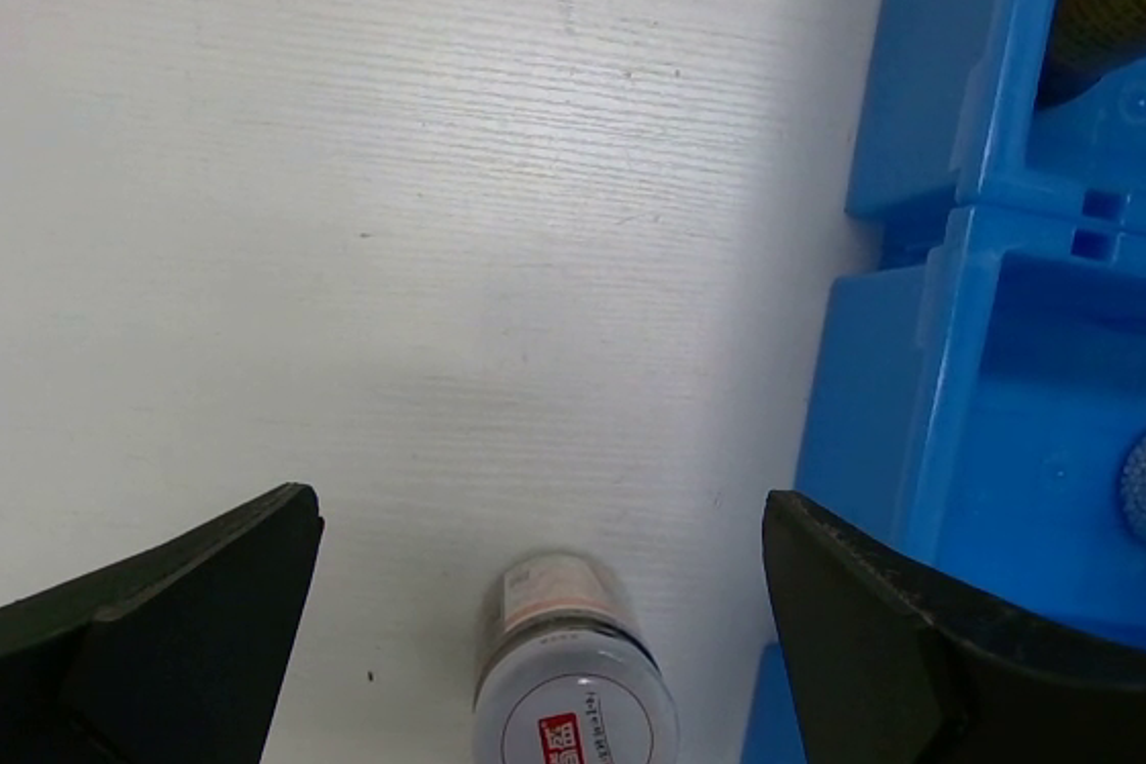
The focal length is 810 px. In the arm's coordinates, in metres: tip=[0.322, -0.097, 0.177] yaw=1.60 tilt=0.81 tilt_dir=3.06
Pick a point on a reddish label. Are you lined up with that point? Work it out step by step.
Reddish label: at (560, 734)
Spot straight below the gripper: (503, 425)
Offset right in the picture ~ 0.013 m
Offset up in the picture ~ -0.080 m
Picture right, in the arm's axes = (cos(yaw), sin(yaw)) = (cos(1.60), sin(1.60)) = (-0.029, 1.000)
Picture up, in the arm's axes = (-sin(yaw), cos(yaw)) = (-1.000, -0.029)
Move = offset right * picture right + offset up * picture up = 0.013 * (-0.029, 1.000) + (-0.080) * (-1.000, -0.029) = (0.080, 0.015) m
New position = tip + move = (0.322, -0.097) + (0.080, 0.015) = (0.402, -0.082) m
Distance to move = sqrt(0.080**2 + 0.015**2) = 0.081 m
Lined up (within 0.02 m)? 0.081 >= 0.02, so no
